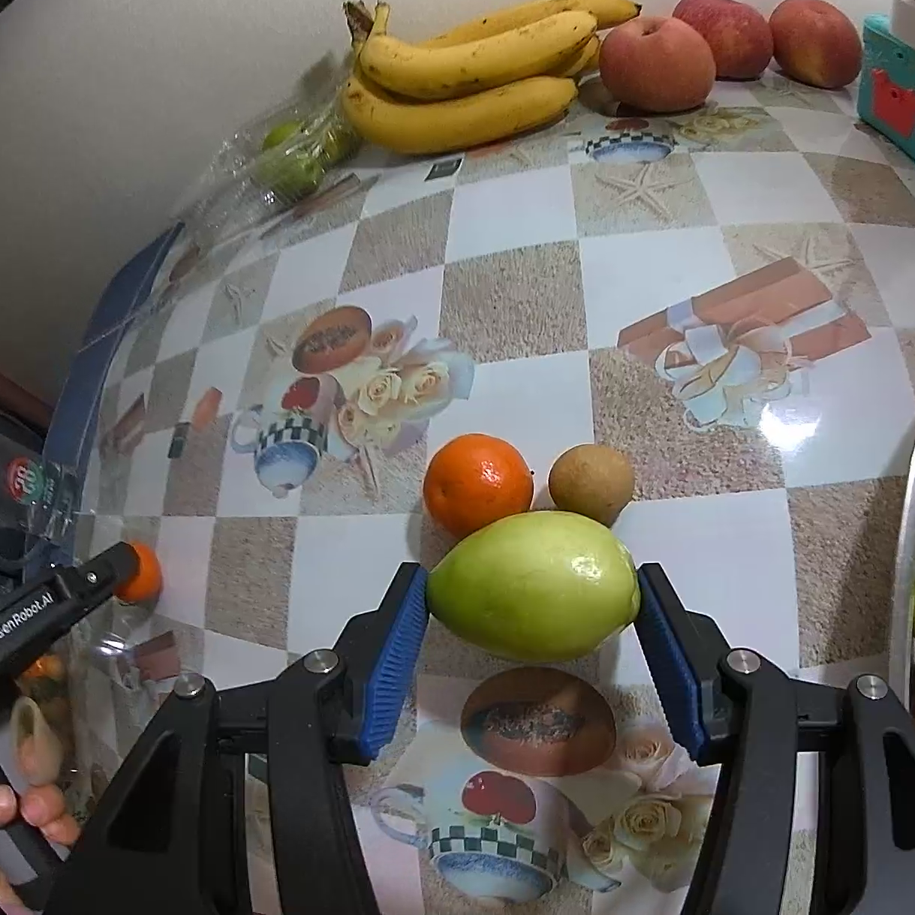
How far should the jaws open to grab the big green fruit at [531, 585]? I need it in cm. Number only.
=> 3.8
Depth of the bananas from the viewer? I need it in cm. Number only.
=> 20.5
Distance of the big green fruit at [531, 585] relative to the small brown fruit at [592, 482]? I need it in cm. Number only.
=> 4.8
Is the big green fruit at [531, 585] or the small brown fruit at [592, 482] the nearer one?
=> big green fruit
